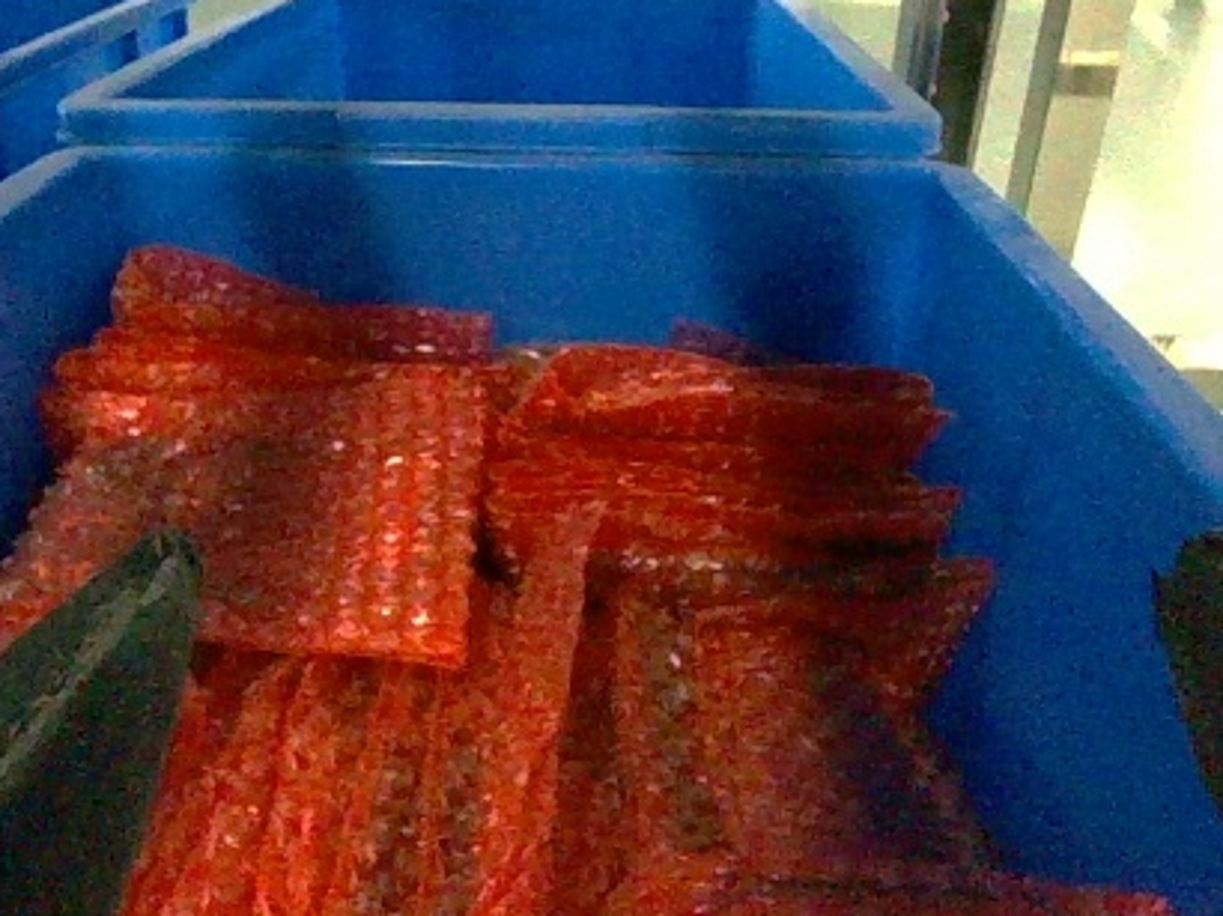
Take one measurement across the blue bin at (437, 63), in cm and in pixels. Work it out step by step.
Real span ≈ 35.3 cm
Edges: (145, 60), (887, 69)
Span in pixels = √((887 − 145)² + (69 − 60)²) = 742 px
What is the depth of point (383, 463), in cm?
36.1
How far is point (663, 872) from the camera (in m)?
0.243
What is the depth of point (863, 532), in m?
0.371
